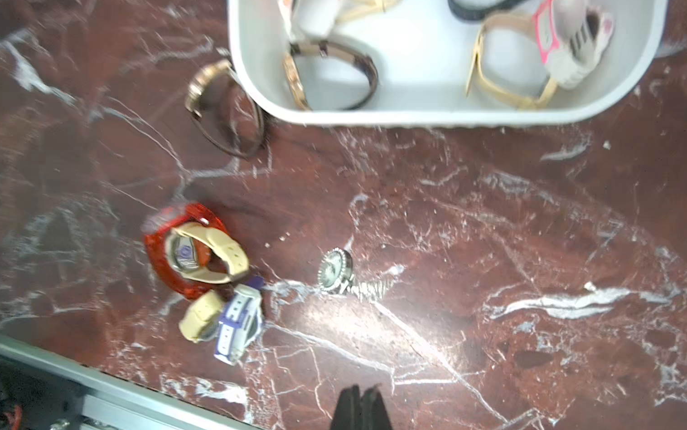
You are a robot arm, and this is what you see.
Q1. Tell me which of the spot at pixel (198, 398) and the spot at pixel (510, 7) sits nearer to the lens.
[A] the spot at pixel (510, 7)
[B] the spot at pixel (198, 398)
A1. [A] the spot at pixel (510, 7)

Q2. From the camera's point of view, which is nearer: the spot at pixel (148, 169) or the spot at pixel (516, 145)?
[A] the spot at pixel (148, 169)
[B] the spot at pixel (516, 145)
A2. [B] the spot at pixel (516, 145)

Q3. Let me know the depth of the spot at pixel (350, 374).
[A] 0.483 m
[B] 0.266 m
A3. [B] 0.266 m

Q4. distance camera the spot at pixel (326, 259)
[A] 0.391 m
[B] 0.266 m
A4. [B] 0.266 m

Q5. What's the distance to the spot at pixel (665, 63) from the camera position?
[A] 0.110 m
[B] 0.214 m
[C] 0.057 m
A5. [B] 0.214 m

